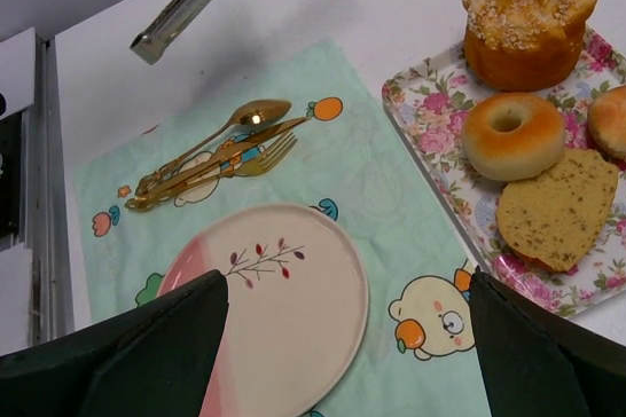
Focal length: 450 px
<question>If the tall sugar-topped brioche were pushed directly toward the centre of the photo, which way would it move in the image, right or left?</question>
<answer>left</answer>
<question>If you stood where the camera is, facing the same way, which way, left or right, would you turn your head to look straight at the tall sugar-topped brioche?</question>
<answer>right</answer>
